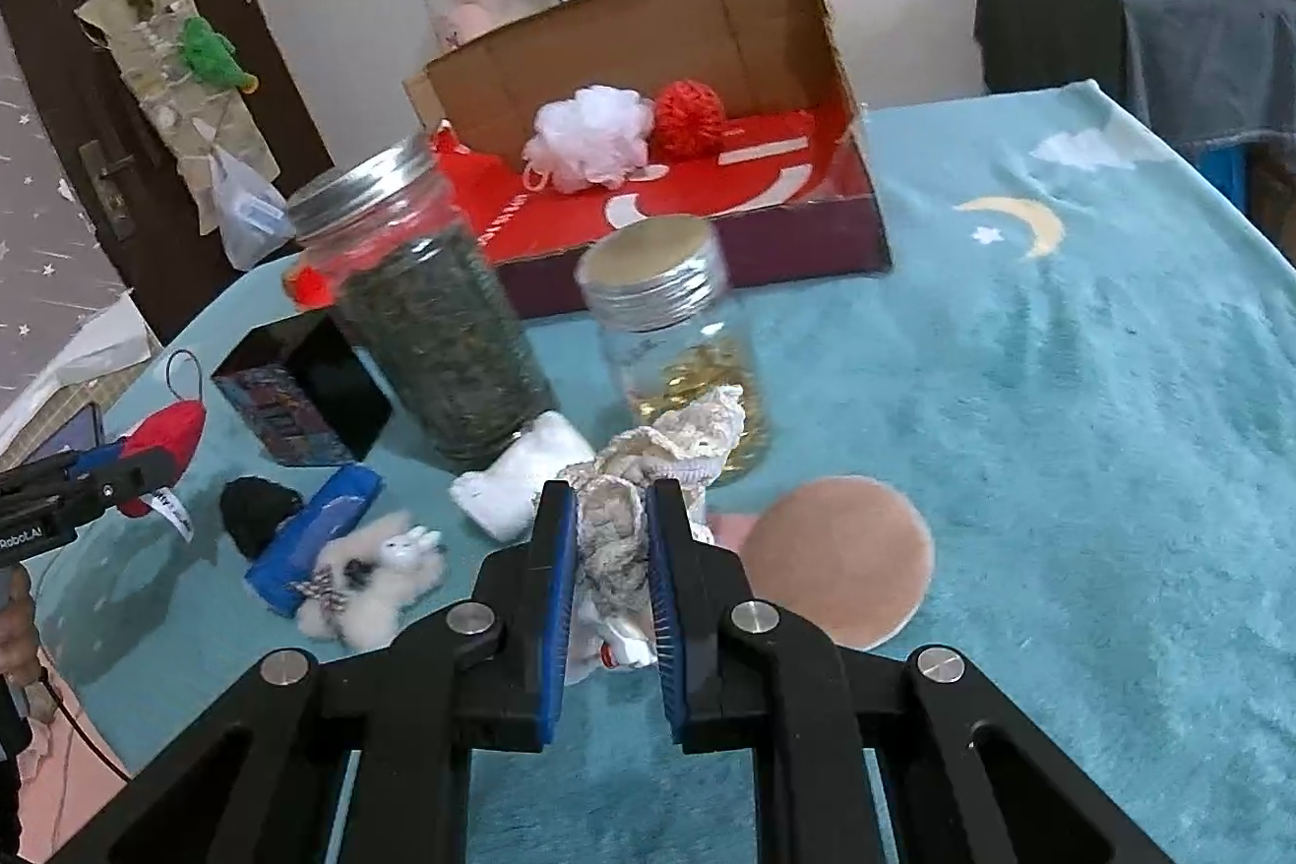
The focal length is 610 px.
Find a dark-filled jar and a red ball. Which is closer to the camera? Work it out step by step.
Dark-filled jar: at (416, 291), depth ≈ 19.6 cm
Red ball: at (690, 113), depth ≈ 40.9 cm
Comparison: 19.6 < 40.9
Closer: dark-filled jar
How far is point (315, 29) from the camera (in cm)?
147.2
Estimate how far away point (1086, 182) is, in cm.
24.3
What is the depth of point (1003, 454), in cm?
15.4
